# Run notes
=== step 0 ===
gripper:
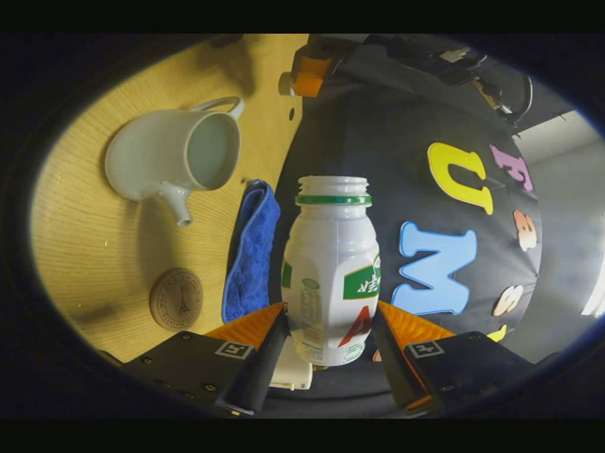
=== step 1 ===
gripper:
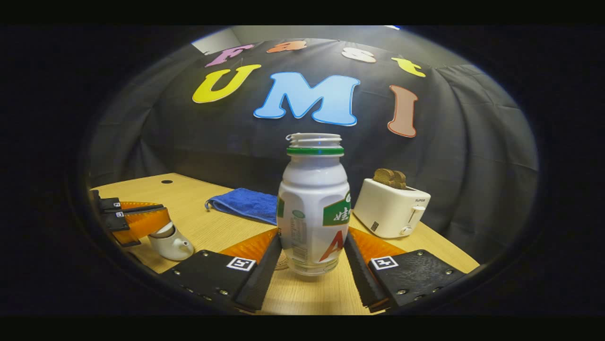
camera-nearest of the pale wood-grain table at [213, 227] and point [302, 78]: the pale wood-grain table at [213, 227]
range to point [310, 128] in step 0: 52.4 centimeters
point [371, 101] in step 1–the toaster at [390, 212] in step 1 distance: 42.6 centimeters
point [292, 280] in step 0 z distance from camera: 10.4 centimeters
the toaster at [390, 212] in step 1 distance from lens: 26.8 centimeters
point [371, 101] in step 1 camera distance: 38.3 centimeters
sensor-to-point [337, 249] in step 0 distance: 9.0 centimeters
